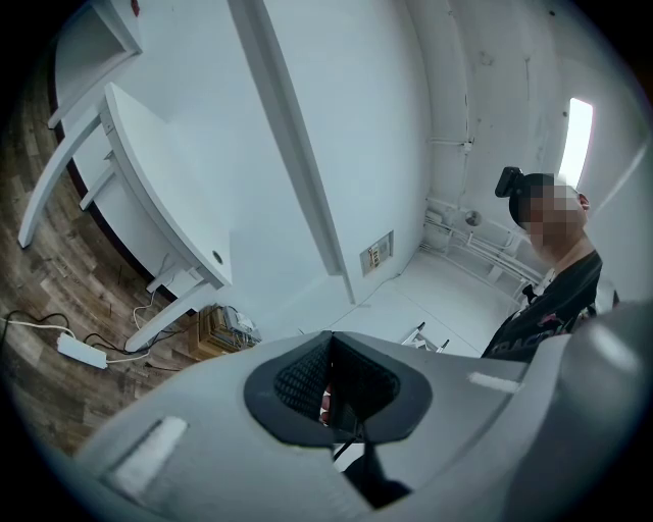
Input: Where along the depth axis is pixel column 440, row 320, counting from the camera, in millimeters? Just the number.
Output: 1614
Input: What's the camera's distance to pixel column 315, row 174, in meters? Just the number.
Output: 0.974
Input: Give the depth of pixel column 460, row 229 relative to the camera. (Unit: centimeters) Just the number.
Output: 165.7
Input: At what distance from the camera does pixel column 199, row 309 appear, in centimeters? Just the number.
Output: 101.4
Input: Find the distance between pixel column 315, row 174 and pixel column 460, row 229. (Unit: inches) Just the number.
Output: 77.2
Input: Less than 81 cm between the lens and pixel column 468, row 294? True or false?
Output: False.
